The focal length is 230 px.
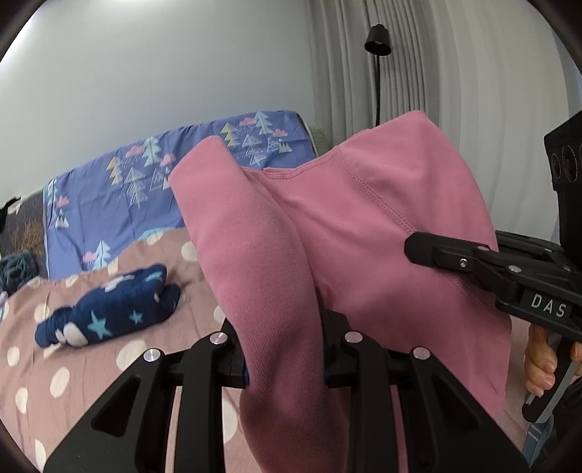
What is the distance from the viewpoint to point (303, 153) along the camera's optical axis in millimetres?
1154

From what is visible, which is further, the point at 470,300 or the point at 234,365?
the point at 470,300

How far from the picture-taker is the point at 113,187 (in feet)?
2.491

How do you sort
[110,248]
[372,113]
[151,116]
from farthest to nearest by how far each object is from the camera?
[372,113], [151,116], [110,248]

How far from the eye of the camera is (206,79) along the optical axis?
0.975m

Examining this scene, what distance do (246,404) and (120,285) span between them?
0.427m

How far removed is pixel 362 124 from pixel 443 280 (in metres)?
1.332

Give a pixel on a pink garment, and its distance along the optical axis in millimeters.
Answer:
(364, 234), 136 millimeters

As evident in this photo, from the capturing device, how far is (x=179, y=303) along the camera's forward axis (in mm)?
420

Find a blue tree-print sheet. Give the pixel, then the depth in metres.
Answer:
(117, 190), 0.770 metres

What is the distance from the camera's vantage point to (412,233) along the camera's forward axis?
12.3 cm

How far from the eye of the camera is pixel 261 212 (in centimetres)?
9.4

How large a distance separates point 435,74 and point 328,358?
1214 mm

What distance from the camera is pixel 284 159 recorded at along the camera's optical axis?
1.110m

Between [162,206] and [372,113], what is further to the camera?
[372,113]

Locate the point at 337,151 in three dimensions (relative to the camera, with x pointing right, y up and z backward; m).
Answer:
(0.035, 0.065, -0.162)

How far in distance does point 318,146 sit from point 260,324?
1.327 metres

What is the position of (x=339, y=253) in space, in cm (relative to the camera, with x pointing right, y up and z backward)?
(3.1, -1.1, -13.9)

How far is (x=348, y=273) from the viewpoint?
0.439ft

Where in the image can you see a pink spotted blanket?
[88, 366]
